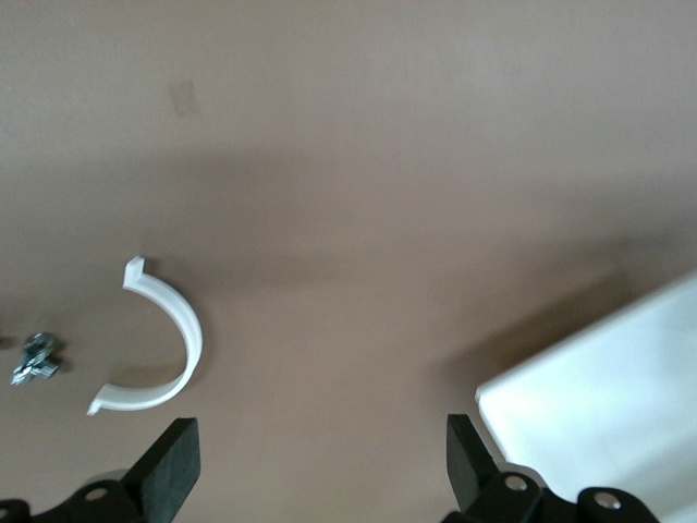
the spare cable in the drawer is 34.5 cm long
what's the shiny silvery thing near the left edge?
a small crumpled piece, looks like foil
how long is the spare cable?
34.5 cm
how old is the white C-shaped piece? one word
Unknown
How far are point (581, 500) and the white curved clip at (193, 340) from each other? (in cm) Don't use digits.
forty-three centimetres
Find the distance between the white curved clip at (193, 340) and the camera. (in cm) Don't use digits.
forty-six centimetres
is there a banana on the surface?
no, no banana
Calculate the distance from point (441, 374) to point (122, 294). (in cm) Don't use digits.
thirty-seven centimetres
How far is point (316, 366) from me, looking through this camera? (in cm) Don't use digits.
forty-nine centimetres
